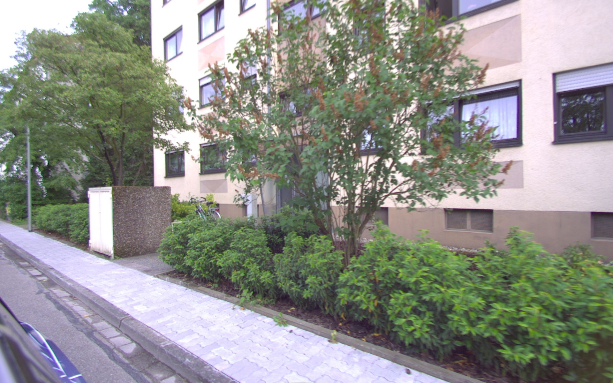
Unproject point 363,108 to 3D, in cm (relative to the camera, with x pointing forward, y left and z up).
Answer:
(268, -52, 67)

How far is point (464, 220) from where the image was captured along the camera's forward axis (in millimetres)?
6749

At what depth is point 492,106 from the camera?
3231mm

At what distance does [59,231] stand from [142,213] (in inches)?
173

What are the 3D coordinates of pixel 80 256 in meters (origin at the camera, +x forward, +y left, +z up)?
(7.38, 5.12, -1.48)

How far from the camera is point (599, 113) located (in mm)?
8308

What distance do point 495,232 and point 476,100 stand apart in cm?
417

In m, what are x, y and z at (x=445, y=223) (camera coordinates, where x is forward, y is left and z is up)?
(6.95, -3.13, -0.71)

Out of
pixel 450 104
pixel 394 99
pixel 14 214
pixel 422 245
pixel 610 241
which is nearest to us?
pixel 394 99

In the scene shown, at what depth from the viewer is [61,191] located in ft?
60.0

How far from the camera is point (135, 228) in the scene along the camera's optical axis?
23.4 feet

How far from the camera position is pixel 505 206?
6.20 metres

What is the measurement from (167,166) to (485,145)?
14.8 metres

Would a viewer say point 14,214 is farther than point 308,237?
Yes

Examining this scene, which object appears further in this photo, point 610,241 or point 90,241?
point 90,241

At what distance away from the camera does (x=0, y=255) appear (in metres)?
8.63

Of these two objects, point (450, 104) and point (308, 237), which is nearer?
point (450, 104)

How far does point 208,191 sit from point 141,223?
5924 millimetres

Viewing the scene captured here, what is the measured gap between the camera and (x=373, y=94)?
2.45 m

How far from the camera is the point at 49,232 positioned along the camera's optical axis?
11752mm

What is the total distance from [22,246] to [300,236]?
8.38 meters

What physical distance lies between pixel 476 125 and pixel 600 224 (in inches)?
161

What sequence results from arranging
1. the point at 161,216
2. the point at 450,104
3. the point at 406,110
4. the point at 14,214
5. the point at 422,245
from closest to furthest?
the point at 406,110
the point at 450,104
the point at 422,245
the point at 161,216
the point at 14,214
